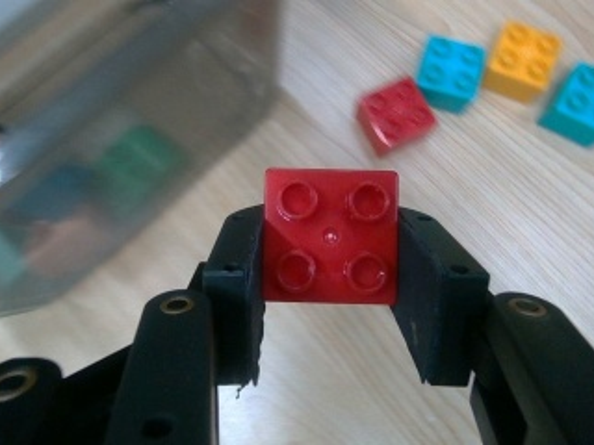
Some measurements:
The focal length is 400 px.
(1) Does the width of the yellow brick exceed 1.7 centimeters?
Solution: yes
(2) camera to the yellow brick distance pls
Solution: Depth: 21.3 centimeters.
